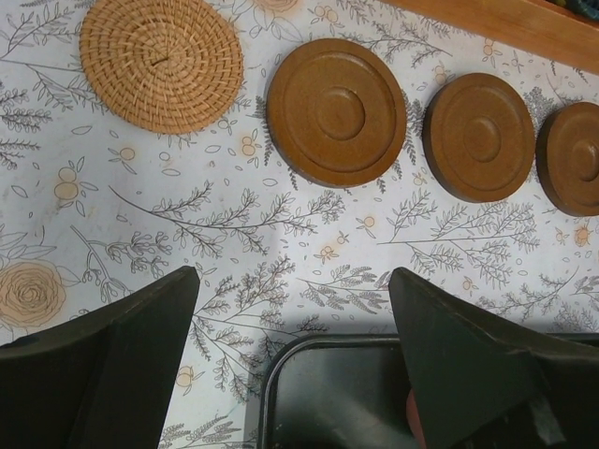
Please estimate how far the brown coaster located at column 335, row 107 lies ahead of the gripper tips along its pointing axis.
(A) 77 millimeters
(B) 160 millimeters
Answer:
(B) 160 millimeters
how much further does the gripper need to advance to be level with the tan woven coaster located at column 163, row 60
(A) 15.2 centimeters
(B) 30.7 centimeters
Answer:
(A) 15.2 centimeters
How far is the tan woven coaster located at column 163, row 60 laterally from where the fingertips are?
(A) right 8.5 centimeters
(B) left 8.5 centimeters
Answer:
(B) left 8.5 centimeters
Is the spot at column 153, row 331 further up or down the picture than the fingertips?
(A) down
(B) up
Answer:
(A) down
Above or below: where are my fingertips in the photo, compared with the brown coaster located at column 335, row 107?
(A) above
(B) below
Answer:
(B) below
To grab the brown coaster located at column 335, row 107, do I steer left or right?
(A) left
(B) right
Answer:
(B) right
